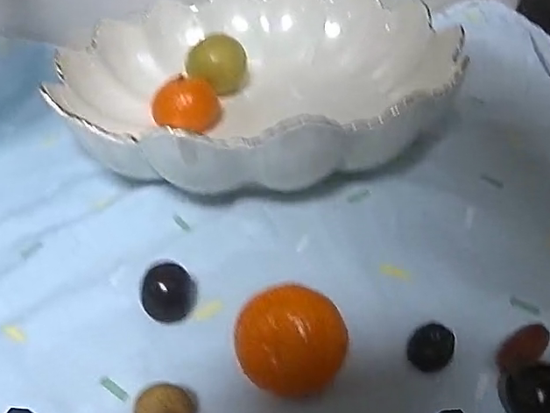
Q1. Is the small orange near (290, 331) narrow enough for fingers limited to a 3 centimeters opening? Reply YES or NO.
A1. NO

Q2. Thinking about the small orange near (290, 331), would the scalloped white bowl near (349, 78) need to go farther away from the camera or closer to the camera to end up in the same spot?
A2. closer

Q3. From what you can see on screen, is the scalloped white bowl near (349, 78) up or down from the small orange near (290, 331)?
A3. up

